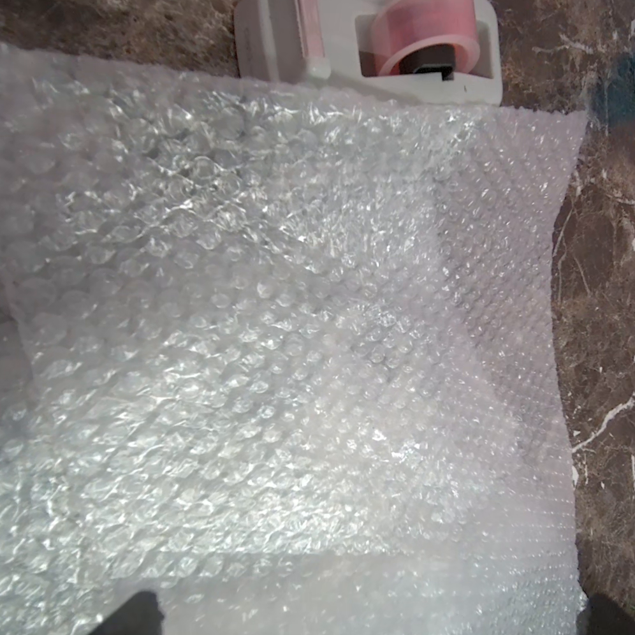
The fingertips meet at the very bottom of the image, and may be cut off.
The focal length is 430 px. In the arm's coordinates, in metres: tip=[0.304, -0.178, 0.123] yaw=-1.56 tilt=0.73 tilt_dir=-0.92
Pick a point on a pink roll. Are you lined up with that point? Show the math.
Pink roll: pixel (427, 18)
Where the gripper would land, going straight down: (218, 485)
Error right in the image ~ 0.068 m
Error up in the image ~ 0.176 m
Image right, in the arm's axes = (cos(yaw), sin(yaw)) = (cos(-1.56), sin(-1.56)) = (0.011, -1.000)
Image up, in the arm's axes = (-sin(yaw), cos(yaw)) = (1.000, 0.011)
Move = error right * image right + error up * image up = 0.068 * (0.011, -1.000) + 0.176 * (1.000, 0.011) = (0.177, -0.066) m
New position = tip + move = (0.304, -0.178) + (0.177, -0.066) = (0.481, -0.244) m
Distance to move = sqrt(0.177**2 + (-0.066)**2) = 0.189 m
Lined up (within 0.02 m)? 0.189 >= 0.02, so no
